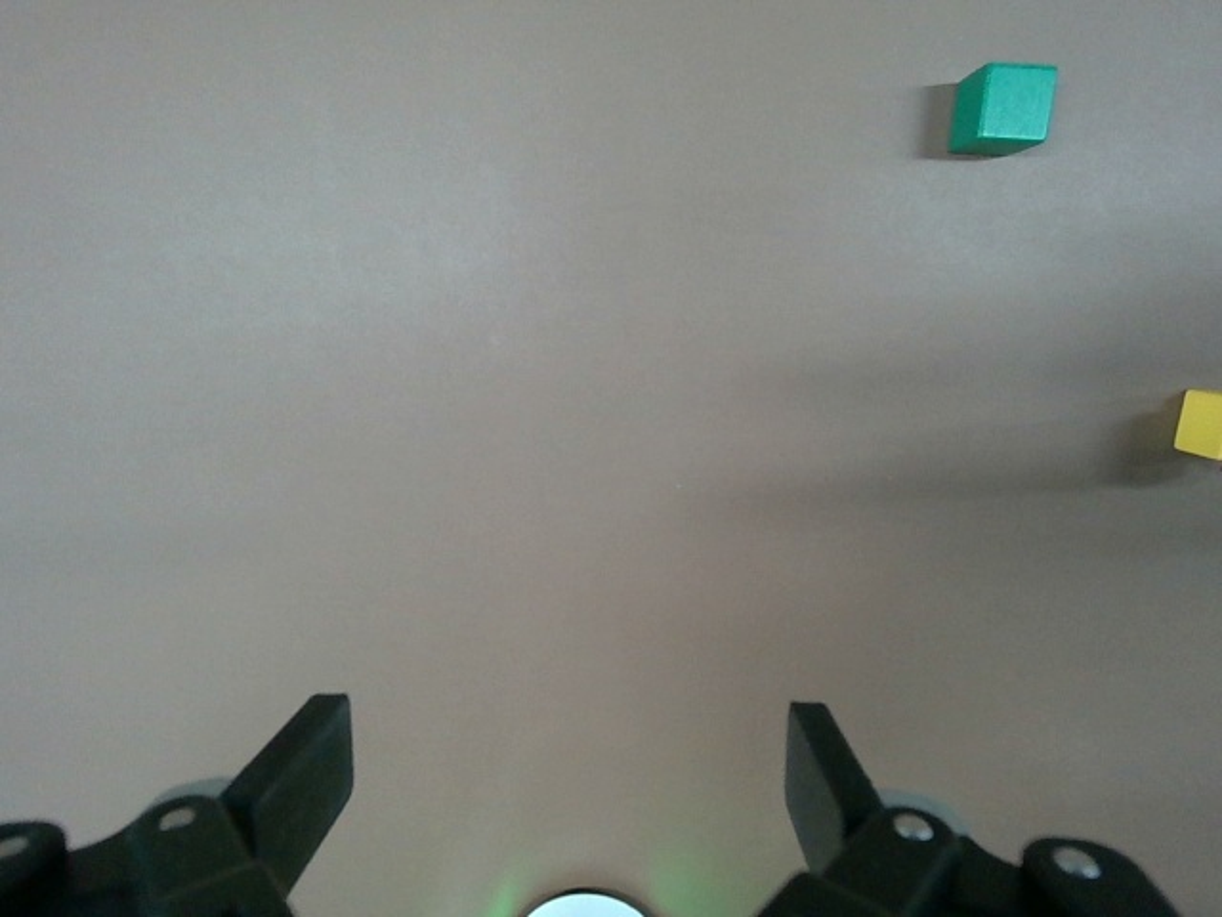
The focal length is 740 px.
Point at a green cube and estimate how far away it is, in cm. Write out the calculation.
Location: (1001, 106)
Edges: (1002, 63), (1002, 155)
Apparent span = 155 − 63 = 92 px
Physical span ≈ 6.3 cm
Depth = focal length × physical span / apparent span = 740 × 6.3 / 92 = 50.7 cm
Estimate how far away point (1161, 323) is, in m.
0.587
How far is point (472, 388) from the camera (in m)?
0.605
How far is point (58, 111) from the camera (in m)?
0.560
